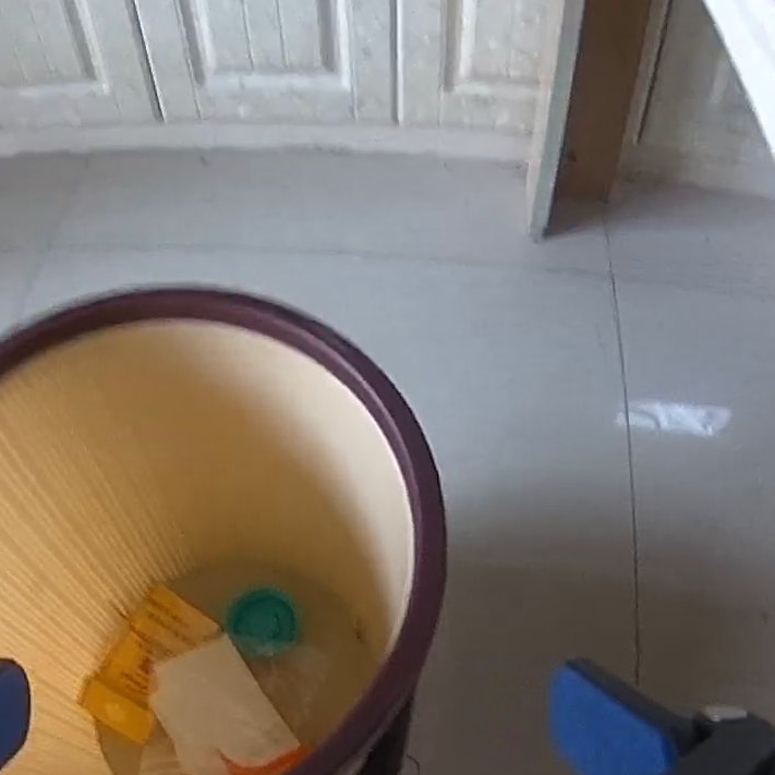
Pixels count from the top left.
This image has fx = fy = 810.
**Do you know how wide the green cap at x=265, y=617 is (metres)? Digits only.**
0.049

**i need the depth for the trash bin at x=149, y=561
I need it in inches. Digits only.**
21.2

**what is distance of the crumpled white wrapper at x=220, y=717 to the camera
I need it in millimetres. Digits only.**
481

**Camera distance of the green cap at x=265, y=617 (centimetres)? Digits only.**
54.2

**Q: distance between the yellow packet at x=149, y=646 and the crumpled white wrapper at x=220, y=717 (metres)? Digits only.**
0.072

